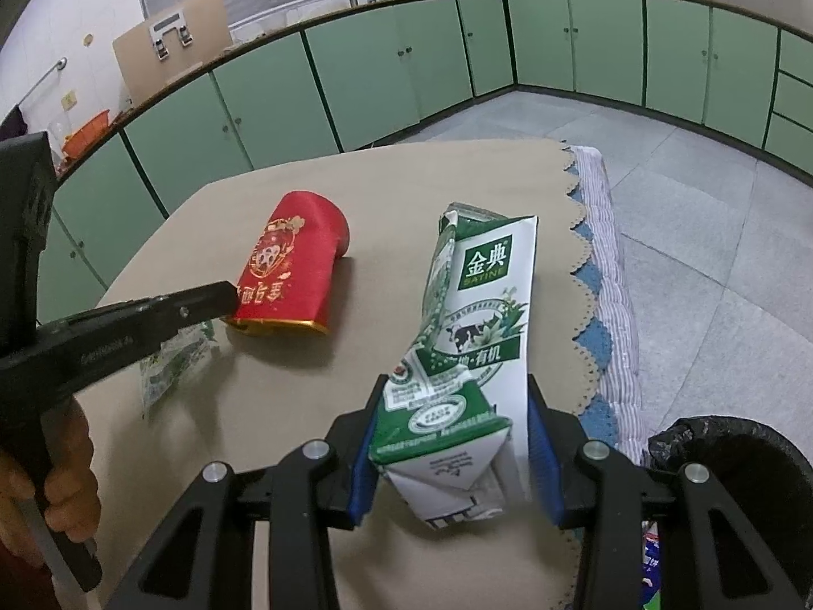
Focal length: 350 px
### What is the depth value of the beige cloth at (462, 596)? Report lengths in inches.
3.2 in

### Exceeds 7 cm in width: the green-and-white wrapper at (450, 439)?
no

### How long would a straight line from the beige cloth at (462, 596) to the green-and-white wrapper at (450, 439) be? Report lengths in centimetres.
5.9 cm

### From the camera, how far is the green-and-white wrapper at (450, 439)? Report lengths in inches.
3.3 in

